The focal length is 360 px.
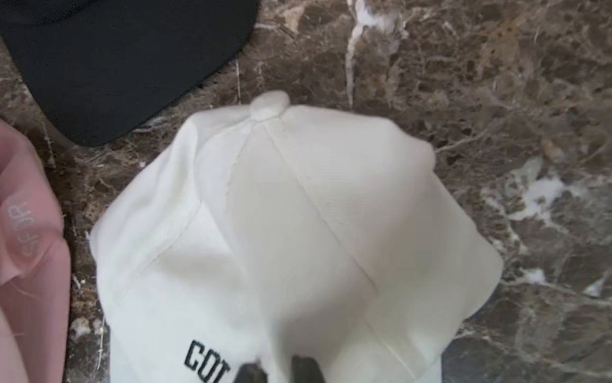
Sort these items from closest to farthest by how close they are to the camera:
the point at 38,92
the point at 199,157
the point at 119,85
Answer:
1. the point at 199,157
2. the point at 119,85
3. the point at 38,92

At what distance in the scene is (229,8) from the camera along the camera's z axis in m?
0.201

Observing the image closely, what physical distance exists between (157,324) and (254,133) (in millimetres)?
84

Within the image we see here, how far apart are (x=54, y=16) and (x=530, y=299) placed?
11.56 inches

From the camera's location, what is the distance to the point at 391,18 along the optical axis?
19.4 cm

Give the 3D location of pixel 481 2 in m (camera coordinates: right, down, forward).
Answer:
(0.088, -0.090, 0.185)

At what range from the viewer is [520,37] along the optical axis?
181 mm

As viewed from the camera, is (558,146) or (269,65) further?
(269,65)

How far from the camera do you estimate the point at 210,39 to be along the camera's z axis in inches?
7.76

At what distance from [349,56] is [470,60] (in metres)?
0.060

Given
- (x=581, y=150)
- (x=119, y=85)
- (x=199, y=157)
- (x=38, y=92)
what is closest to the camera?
(x=199, y=157)

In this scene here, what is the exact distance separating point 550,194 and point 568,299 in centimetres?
4.3

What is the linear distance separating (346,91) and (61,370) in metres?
0.231

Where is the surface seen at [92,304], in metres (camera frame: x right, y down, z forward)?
(-0.134, 0.066, 0.216)

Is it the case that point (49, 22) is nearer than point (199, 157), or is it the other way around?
point (199, 157)

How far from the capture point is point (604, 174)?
6.68 inches

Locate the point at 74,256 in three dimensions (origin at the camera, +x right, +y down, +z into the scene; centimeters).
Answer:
(-15.1, 3.9, 22.2)

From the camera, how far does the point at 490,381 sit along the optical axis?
17.2cm

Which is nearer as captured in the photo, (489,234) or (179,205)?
(179,205)

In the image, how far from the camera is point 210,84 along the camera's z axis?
21.2cm

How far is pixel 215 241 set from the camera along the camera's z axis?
141 millimetres

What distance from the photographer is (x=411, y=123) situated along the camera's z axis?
187 mm
